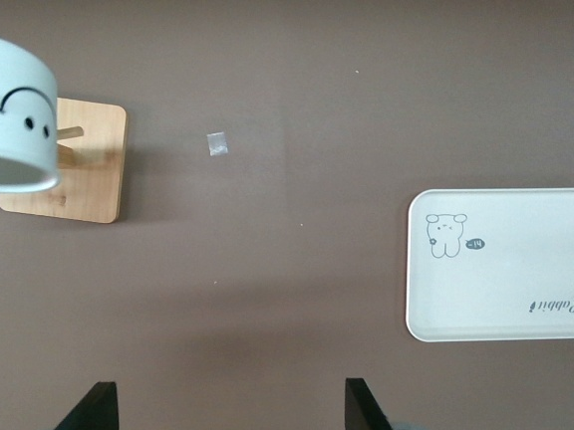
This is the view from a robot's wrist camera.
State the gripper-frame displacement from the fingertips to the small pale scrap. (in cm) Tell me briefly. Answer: About 4.5 centimeters to the left, 16.0 centimeters up and 38.4 centimeters forward.
